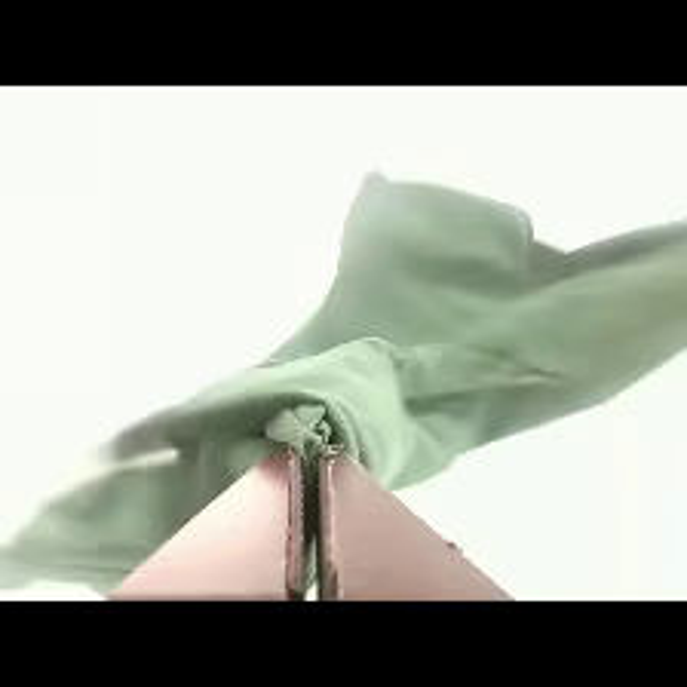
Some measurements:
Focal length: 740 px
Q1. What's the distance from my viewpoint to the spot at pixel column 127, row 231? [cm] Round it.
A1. 55 centimetres.

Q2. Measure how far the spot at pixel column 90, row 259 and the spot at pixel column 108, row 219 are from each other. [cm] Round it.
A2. 4 centimetres.

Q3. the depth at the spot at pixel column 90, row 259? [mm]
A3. 533 millimetres.

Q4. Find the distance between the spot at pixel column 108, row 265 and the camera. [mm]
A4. 538 millimetres.

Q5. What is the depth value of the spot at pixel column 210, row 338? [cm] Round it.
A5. 54 centimetres.

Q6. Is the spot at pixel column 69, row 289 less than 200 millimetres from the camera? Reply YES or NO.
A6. NO.

